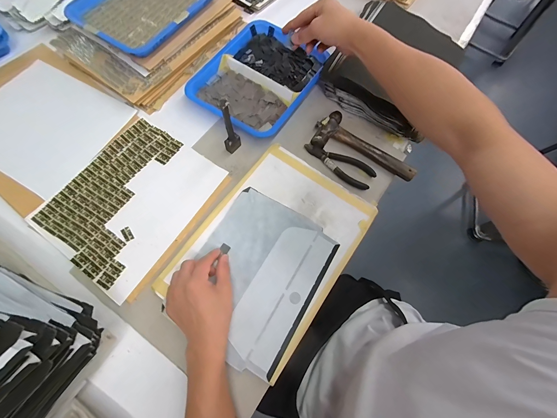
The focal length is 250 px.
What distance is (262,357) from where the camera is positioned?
14.71 inches

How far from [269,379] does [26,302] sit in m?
0.327

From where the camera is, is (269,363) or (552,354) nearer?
(552,354)

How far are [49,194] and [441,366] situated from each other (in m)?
0.647

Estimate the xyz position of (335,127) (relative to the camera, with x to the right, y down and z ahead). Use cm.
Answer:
(11.6, -16.4, 51.3)

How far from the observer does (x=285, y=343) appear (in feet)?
1.259

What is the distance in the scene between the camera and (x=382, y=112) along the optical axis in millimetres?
491

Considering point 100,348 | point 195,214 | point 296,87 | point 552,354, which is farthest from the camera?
point 296,87

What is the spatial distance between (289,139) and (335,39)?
182mm

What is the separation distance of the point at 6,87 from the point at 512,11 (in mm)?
2158

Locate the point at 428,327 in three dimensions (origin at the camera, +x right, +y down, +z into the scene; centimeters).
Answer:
(27.7, 21.9, 47.0)

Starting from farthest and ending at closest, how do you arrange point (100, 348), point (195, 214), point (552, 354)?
point (195, 214) > point (100, 348) > point (552, 354)

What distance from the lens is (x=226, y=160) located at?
1.634 feet

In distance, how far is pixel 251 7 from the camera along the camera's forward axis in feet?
2.054

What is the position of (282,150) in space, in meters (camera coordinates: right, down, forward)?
(0.008, -0.115, 0.501)

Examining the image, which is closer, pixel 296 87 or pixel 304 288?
pixel 304 288

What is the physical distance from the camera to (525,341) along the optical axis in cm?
21.2

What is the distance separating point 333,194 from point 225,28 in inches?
18.62

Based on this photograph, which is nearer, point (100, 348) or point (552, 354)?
point (552, 354)

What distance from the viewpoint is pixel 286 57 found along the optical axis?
574 mm

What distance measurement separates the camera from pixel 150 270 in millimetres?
417

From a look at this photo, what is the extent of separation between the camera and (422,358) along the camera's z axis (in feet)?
1.007

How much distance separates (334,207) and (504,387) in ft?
1.013
